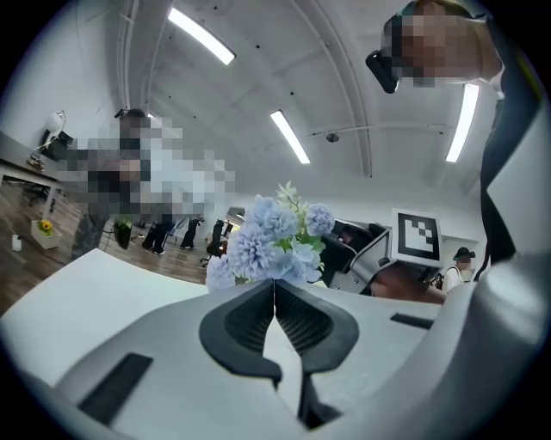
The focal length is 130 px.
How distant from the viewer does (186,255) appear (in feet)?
9.858

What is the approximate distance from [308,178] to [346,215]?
1754mm

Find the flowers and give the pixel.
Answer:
(270, 245)

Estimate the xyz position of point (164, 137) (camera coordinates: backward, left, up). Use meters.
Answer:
(-3.357, 3.924, 2.870)

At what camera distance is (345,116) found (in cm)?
194.9

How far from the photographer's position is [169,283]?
14.19 inches

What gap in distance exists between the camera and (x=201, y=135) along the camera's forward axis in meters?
3.947

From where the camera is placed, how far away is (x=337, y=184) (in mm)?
3382

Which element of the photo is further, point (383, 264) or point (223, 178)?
point (223, 178)

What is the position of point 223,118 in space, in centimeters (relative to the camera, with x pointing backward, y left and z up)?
(-302.3, 146.7, 285.9)

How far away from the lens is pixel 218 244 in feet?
9.931

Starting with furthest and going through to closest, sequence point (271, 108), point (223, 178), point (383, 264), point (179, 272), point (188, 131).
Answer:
point (223, 178) > point (188, 131) > point (271, 108) > point (179, 272) > point (383, 264)

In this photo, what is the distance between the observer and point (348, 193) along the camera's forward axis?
10.254ft

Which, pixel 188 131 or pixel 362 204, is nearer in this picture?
pixel 362 204

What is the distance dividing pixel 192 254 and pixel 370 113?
522.1cm

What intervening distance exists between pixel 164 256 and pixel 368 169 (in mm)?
5163

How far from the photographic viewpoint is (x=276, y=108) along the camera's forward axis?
7.776 feet

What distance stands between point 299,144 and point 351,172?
6.653 ft
